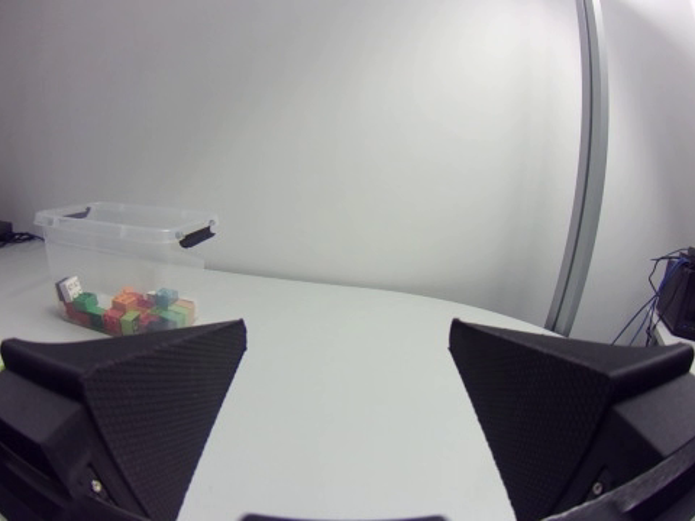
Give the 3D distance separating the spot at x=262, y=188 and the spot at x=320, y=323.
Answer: approx. 37.0 cm
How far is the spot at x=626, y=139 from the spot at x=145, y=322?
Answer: approx. 132.8 cm
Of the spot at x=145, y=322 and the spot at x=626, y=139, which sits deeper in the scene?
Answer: the spot at x=626, y=139
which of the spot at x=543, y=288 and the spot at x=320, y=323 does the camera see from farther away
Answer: the spot at x=543, y=288
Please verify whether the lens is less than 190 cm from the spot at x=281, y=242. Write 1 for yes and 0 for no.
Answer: 1
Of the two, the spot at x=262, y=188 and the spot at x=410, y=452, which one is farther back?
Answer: the spot at x=262, y=188
